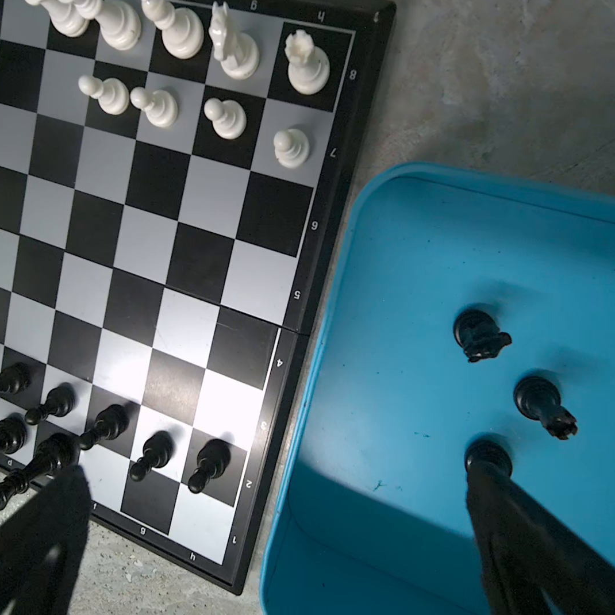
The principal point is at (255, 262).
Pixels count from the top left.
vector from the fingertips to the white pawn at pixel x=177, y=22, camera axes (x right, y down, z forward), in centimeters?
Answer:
(-4.2, -15.1, 7.7)
